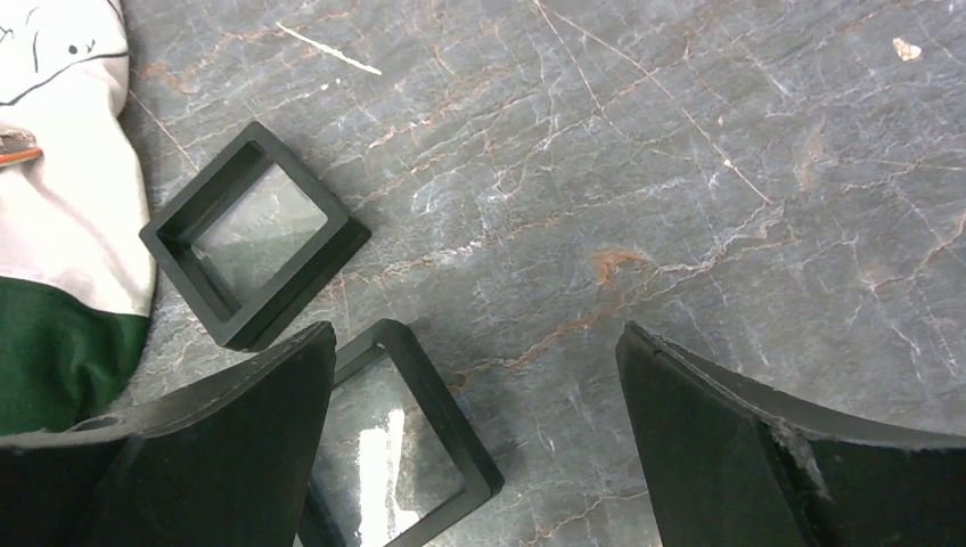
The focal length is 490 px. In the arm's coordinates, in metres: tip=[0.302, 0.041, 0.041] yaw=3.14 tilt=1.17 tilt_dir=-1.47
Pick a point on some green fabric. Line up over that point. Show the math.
Green fabric: at (72, 347)
Going straight down, the gripper lands at: (497, 344)
Error right in the picture ≈ -0.167 m
Error up in the picture ≈ 0.001 m
Picture right, in the arm's axes = (cos(yaw), sin(yaw)) = (cos(3.14), sin(3.14)) = (-1.000, 0.002)
Picture up, in the arm's axes = (-sin(yaw), cos(yaw)) = (-0.002, -1.000)
Move = error right × picture right + error up × picture up = -0.167 × (-1.000, 0.002) + 0.001 × (-0.002, -1.000) = (0.167, -0.001) m
New position = tip + move = (0.302, 0.041) + (0.167, -0.001) = (0.469, 0.040) m
Length of the move = √(0.167² + (-0.001)²) = 0.167 m
Lined up already (within 0.02 m)? 0.167 ≥ 0.02, so no
